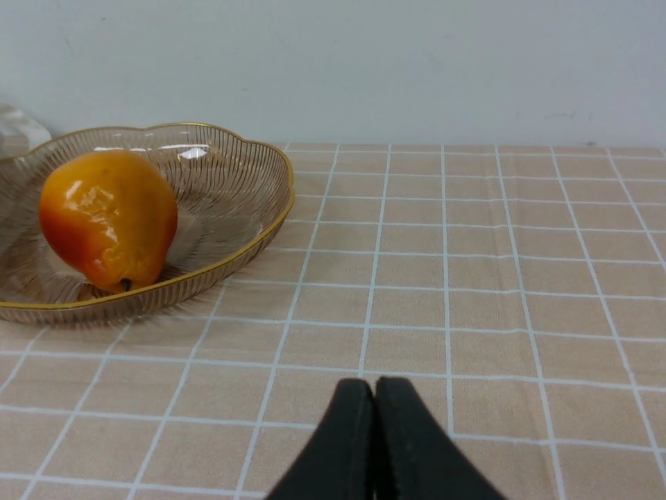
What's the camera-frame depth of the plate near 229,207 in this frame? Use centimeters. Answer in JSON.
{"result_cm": 49.7}

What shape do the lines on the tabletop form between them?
The lines form a grid of four-sided, rectangular cells.

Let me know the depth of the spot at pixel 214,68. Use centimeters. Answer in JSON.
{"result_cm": 57.6}

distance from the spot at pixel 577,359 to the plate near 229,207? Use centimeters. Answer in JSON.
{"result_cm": 28.0}

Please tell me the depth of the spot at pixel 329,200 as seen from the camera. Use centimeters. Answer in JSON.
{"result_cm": 50.8}

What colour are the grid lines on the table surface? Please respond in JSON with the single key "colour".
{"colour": "white"}

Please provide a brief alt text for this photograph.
Artificial-looking fruit in a bowl on a table

